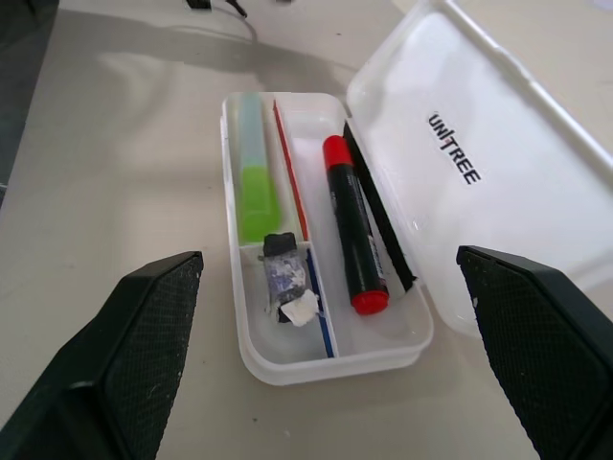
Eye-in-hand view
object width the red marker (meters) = 0.016
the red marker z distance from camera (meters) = 0.195
